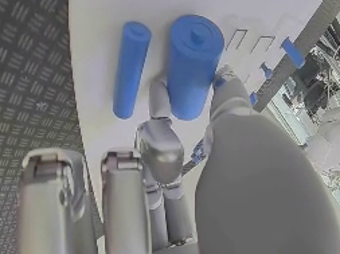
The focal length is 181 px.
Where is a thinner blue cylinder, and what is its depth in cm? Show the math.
Position in the image: (132, 69)
Edges: (120, 116), (138, 23)
Size in pixels = sqrt((138 - 120)**2 + (116 - 23)**2) = 95 px
Actual size ~ 4.6 cm
Distance from the camera = focal length * actual size / size in pixels = 181 * 4.6 / 95 = 8.8 cm
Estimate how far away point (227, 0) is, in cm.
11.7
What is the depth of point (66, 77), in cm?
8.1
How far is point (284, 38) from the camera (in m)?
0.25
